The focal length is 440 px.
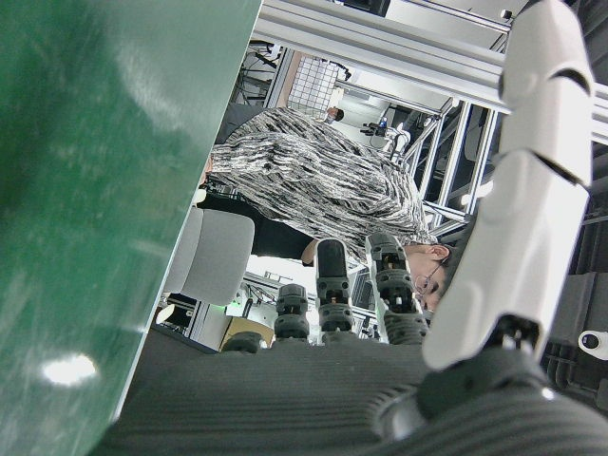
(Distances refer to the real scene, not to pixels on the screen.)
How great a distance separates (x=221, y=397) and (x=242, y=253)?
192.4 centimetres

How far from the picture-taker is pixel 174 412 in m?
0.090

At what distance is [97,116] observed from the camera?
14.0cm

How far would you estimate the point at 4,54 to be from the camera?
95 millimetres

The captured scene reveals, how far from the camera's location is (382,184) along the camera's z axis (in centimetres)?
140.9

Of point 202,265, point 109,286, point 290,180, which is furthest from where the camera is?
point 202,265

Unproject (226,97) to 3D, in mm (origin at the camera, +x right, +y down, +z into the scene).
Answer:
(-55, -93, 306)

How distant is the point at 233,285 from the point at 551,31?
76.39 inches

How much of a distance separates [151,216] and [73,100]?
103 millimetres

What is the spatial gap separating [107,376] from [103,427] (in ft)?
0.133

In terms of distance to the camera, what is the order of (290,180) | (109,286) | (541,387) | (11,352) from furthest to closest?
(290,180) > (109,286) > (11,352) > (541,387)

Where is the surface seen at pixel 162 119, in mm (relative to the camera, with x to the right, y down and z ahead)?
(-63, -50, 196)

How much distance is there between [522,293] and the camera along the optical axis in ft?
0.247

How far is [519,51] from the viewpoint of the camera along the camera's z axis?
9.4 cm

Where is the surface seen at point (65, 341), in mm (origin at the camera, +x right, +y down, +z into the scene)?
(-91, 42, 167)

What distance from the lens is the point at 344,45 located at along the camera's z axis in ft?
1.798

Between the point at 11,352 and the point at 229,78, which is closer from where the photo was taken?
the point at 11,352

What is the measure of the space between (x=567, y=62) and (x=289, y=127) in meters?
1.402

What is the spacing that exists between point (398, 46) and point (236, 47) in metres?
0.325

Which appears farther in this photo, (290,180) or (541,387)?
(290,180)

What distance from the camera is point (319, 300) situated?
9.29 inches

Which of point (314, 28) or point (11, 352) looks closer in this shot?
point (11, 352)

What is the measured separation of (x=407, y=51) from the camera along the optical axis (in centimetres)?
54.8
